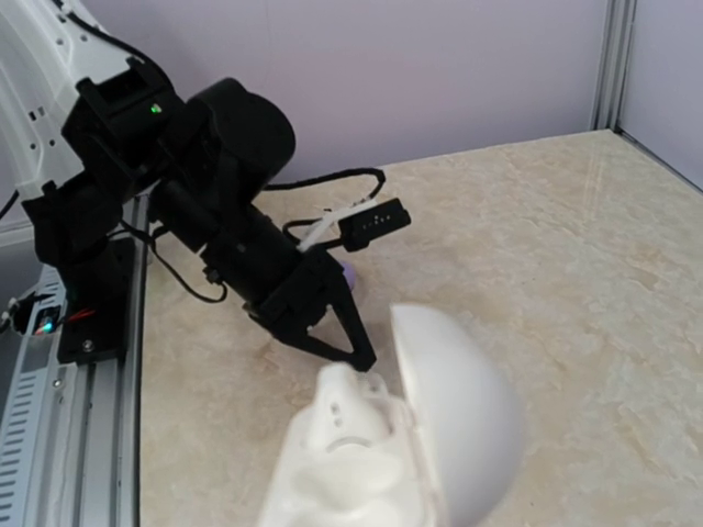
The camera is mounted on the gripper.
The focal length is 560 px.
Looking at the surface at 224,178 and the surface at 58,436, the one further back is the surface at 58,436.
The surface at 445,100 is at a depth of eighty centimetres.
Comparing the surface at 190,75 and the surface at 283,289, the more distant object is the surface at 190,75.
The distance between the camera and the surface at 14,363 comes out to fifty-one centimetres.
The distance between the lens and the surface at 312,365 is forty-nine centimetres.
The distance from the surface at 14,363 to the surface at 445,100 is sixty-five centimetres.
